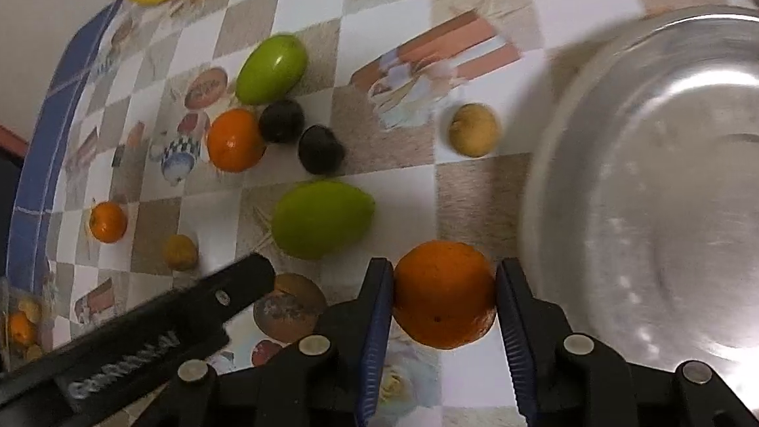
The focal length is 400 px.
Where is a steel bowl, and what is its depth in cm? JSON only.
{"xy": [721, 203], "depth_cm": 16.1}
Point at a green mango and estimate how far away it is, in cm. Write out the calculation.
Position in the image: (319, 218)
Opposite edges: (307, 182), (337, 249)
Span in the image = sqrt((337 - 307)^2 + (249 - 182)^2) = 73 px
True span ≈ 3.6 cm
Distance from the camera = focal length * true span / span in the image = 400 * 3.6 / 73 = 19.7 cm
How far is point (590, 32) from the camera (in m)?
0.211
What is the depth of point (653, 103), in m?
0.183
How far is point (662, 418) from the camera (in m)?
0.064
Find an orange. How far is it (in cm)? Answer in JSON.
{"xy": [443, 283], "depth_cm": 11.8}
